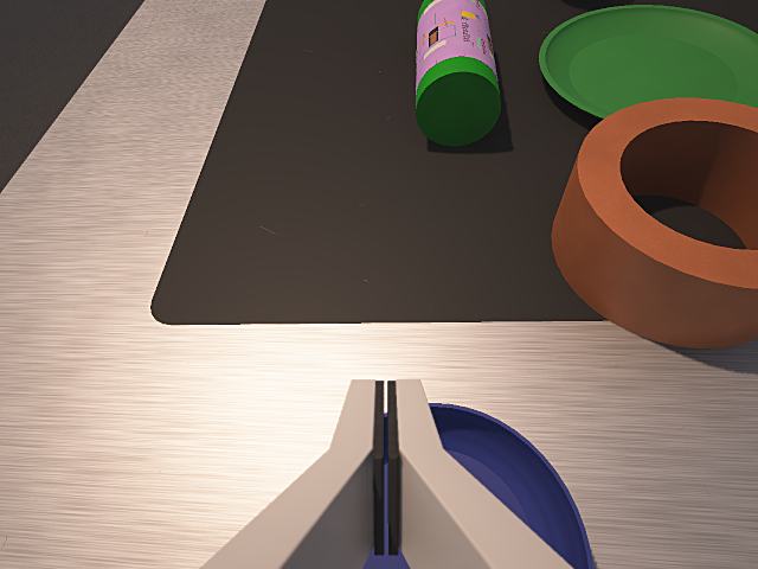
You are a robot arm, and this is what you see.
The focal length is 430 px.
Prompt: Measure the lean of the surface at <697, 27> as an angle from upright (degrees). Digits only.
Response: 62

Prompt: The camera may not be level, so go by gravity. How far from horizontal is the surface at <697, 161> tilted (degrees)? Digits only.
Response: 90

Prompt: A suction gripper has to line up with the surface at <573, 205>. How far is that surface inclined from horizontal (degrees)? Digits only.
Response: 90

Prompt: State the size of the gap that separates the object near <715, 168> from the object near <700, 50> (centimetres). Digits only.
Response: 2.1

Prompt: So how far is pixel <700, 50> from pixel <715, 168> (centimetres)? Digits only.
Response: 15.4

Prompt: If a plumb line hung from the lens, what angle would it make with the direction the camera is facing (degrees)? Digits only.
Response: 34

